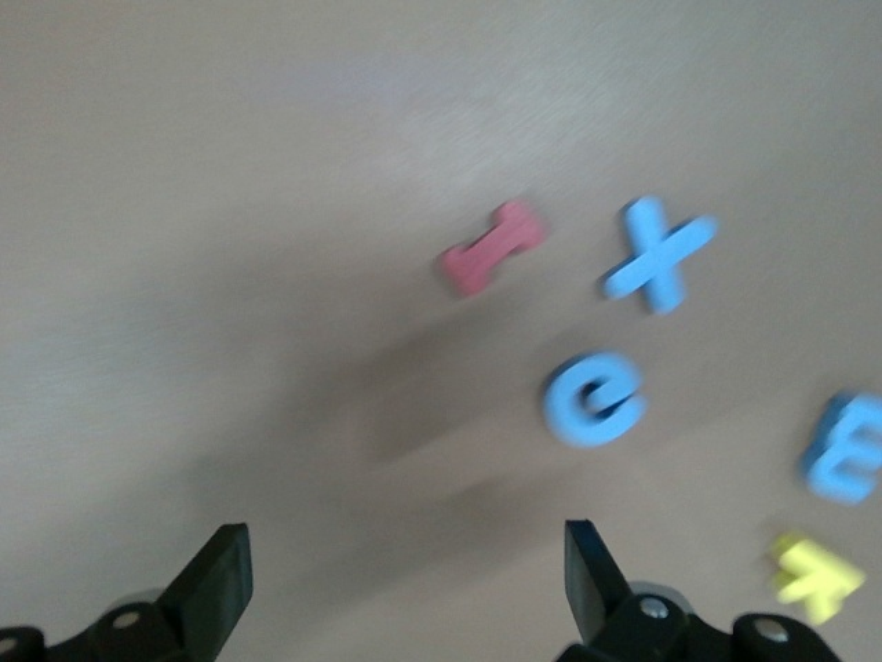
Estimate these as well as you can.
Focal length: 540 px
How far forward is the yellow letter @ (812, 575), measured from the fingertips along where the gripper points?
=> 34 mm.
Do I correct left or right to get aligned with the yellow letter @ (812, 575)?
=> Right.
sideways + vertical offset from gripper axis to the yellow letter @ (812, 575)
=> 153 mm to the right; 38 mm down.
